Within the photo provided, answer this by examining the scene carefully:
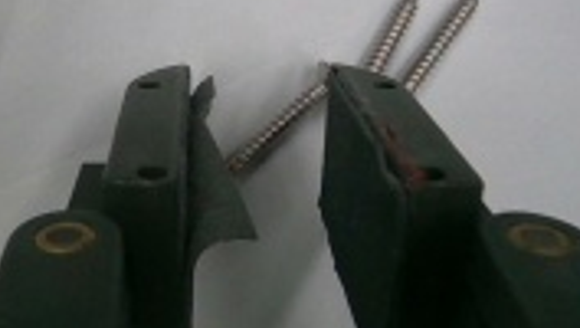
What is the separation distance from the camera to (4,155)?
0.348ft

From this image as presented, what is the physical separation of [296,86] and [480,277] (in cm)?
5.1

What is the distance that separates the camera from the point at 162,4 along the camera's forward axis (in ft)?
0.359

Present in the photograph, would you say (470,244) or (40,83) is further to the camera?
(40,83)

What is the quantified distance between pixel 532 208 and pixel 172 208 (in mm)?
71

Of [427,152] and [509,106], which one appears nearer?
[427,152]

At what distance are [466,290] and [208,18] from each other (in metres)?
0.059

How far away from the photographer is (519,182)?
0.121 metres

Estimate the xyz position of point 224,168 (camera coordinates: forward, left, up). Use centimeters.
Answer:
(9.4, 0.9, -0.1)

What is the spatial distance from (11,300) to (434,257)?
40 mm

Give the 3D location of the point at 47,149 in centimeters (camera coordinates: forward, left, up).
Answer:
(10.7, 3.8, 0.2)

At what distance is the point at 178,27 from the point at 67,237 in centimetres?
5.1

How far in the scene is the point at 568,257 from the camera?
0.070m

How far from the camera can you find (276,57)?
0.113 metres

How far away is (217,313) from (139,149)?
0.143ft

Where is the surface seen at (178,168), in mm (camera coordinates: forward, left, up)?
(75, 12, 0)

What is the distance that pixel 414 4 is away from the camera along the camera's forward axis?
0.116 m

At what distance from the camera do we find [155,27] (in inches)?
4.31

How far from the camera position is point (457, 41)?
0.118 meters

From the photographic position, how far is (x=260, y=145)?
11.2 cm
